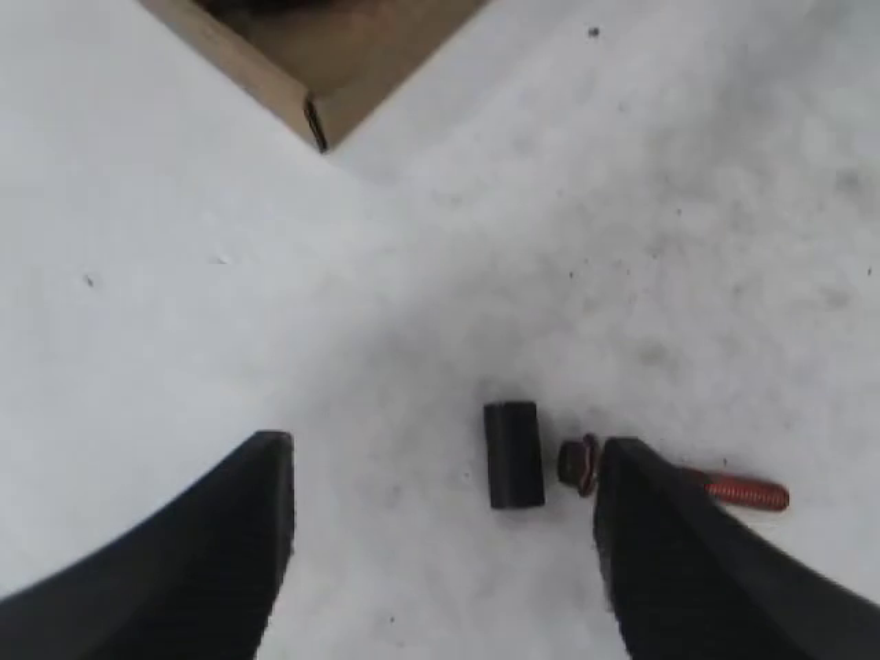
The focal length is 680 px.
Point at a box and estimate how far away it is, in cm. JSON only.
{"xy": [322, 61], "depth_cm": 27.4}
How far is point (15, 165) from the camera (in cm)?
26.0
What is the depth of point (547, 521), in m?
0.230
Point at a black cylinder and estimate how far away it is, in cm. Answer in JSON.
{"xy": [509, 420], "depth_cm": 22.4}
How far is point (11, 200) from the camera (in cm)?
25.6
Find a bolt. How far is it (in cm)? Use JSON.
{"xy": [579, 454], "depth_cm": 22.6}
